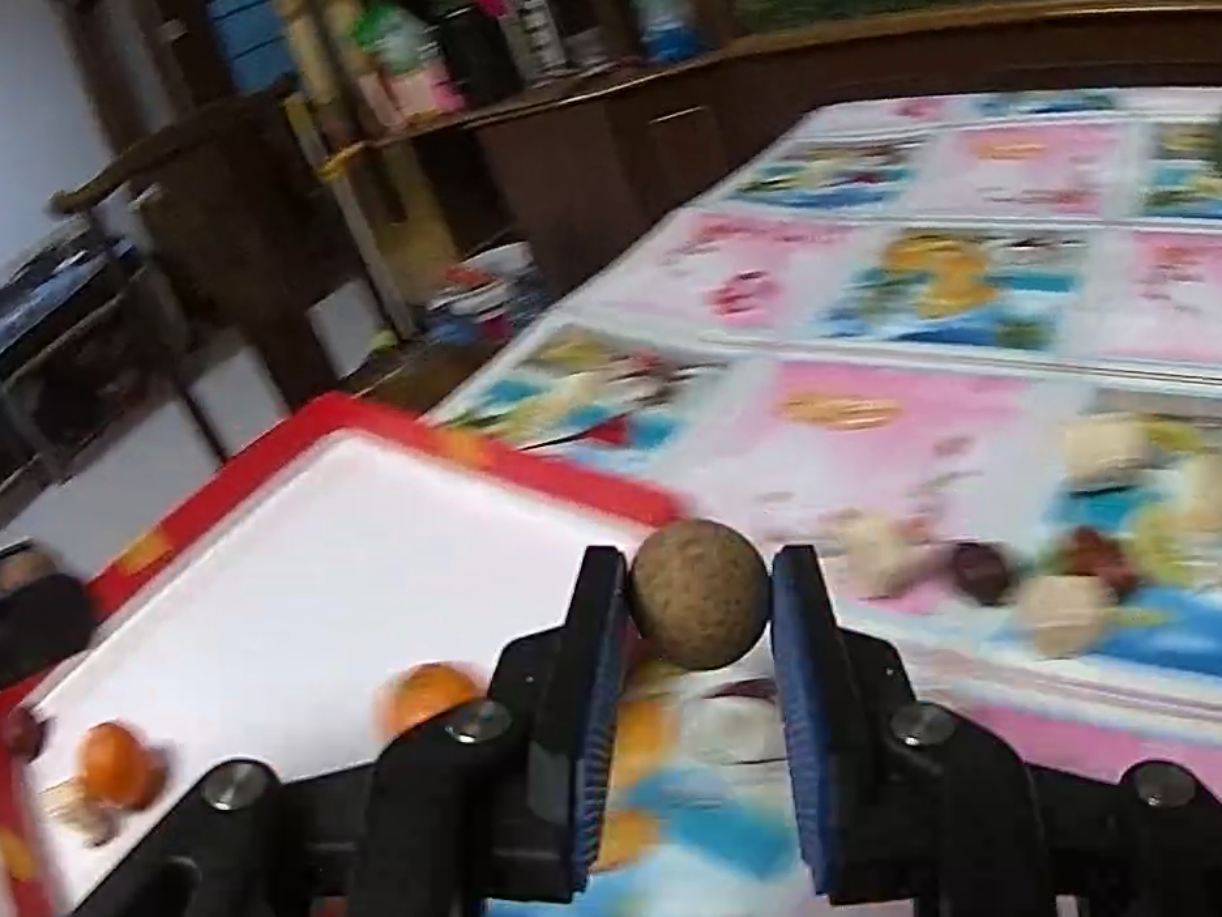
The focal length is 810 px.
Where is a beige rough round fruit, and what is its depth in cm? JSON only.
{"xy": [697, 580], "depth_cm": 11.5}
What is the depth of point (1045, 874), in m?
0.055
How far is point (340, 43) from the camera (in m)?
1.976
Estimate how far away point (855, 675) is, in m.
0.090
